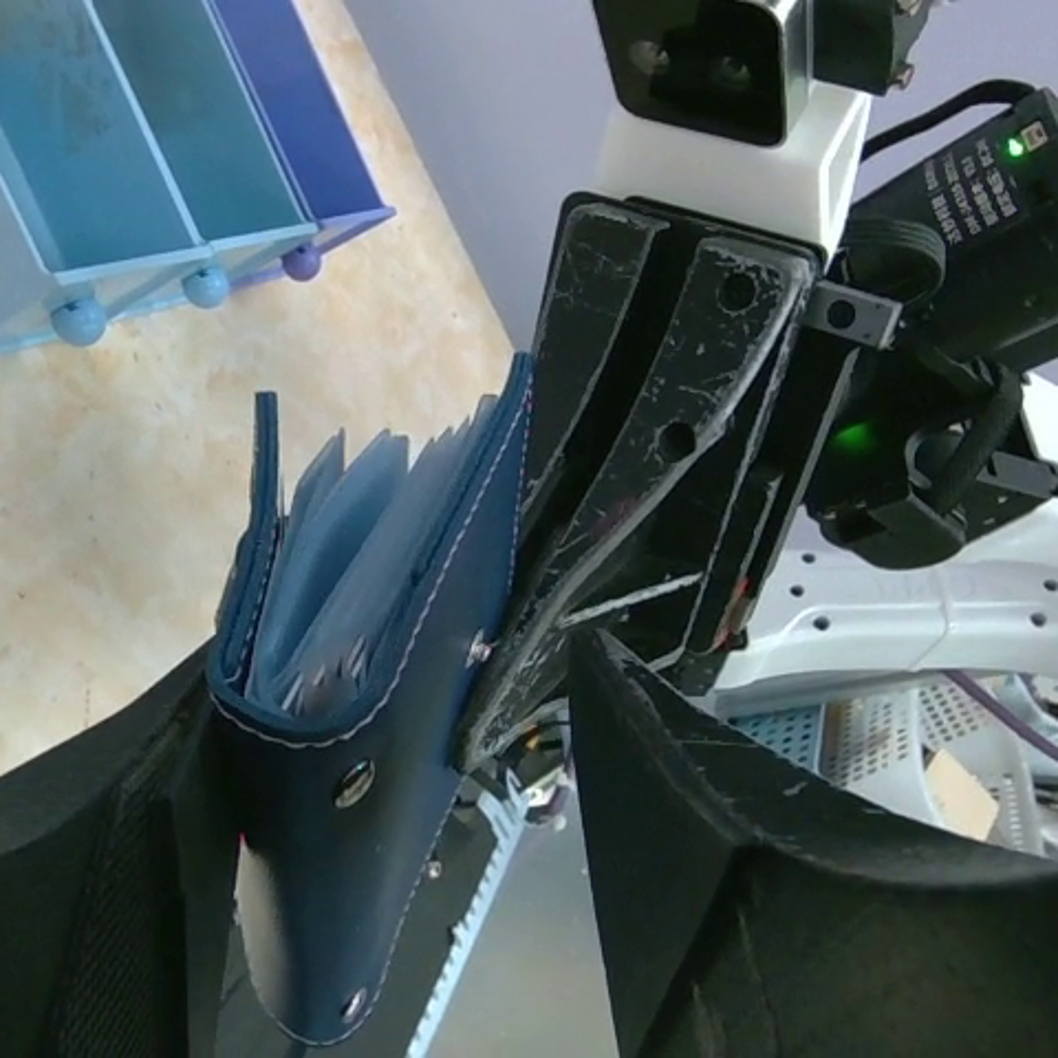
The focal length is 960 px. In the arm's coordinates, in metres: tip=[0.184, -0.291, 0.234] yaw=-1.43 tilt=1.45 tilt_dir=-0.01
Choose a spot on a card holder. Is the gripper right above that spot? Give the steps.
Card holder: pixel (386, 556)
Spot straight below the gripper: (412, 653)
Gap right in the image ≈ -0.022 m
Gap up in the image ≈ 0.004 m
Image right, in the arm's axes = (cos(yaw), sin(yaw)) = (cos(-1.43), sin(-1.43)) = (0.140, -0.990)
Image up, in the arm's axes = (-sin(yaw), cos(yaw)) = (0.990, 0.140)
Move = gap right × image right + gap up × image up = -0.022 × (0.140, -0.990) + 0.004 × (0.990, 0.140) = (0.001, 0.022) m
Target = tip + move = (0.184, -0.291) + (0.001, 0.022) = (0.185, -0.269) m
Length of the move = √(0.001² + 0.022²) = 0.022 m
Lined up (within 0.02 m)? 0.022 ≥ 0.02, so no
